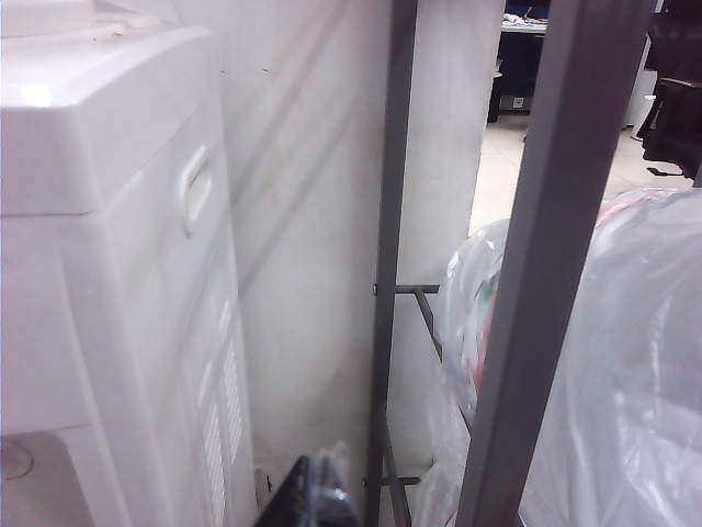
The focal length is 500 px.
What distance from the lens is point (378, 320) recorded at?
1.799ft

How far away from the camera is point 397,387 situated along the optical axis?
596mm

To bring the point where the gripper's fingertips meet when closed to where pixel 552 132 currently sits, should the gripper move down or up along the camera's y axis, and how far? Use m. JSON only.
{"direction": "up", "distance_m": 0.072}

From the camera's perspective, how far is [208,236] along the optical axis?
15.12 inches

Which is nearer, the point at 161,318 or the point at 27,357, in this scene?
the point at 27,357

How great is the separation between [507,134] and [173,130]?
9.653ft

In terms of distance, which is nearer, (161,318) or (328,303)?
(161,318)

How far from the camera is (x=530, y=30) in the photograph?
9.790 ft

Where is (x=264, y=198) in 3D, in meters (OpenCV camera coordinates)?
(-0.093, -0.064, 0.500)

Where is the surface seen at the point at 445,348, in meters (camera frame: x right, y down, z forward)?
(0.073, 0.072, 0.412)

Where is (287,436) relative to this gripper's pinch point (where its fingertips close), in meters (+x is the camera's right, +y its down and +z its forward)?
(-0.083, 0.194, 0.568)

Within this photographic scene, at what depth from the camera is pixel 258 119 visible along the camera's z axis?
46.2 centimetres

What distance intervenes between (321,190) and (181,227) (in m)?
0.215

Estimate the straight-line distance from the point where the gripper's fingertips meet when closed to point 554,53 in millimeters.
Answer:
114

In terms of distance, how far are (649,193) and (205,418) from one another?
0.339m

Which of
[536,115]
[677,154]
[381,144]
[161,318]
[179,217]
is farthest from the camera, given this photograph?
[677,154]

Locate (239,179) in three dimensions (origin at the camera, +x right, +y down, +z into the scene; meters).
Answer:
(-0.115, -0.081, 0.489)

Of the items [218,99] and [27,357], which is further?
[218,99]

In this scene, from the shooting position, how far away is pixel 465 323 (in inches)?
15.09

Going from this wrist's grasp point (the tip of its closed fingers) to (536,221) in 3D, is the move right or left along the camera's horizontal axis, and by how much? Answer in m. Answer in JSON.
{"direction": "right", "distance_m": 0.062}

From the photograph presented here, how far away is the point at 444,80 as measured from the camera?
1.478ft

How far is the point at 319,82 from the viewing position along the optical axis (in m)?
0.448

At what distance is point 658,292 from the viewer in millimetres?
202

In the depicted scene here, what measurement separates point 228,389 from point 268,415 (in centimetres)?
18.7

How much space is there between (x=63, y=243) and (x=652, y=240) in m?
0.243

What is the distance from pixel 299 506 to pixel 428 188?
1.445 feet

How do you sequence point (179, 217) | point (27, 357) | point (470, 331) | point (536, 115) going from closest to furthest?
point (536, 115) < point (27, 357) < point (179, 217) < point (470, 331)
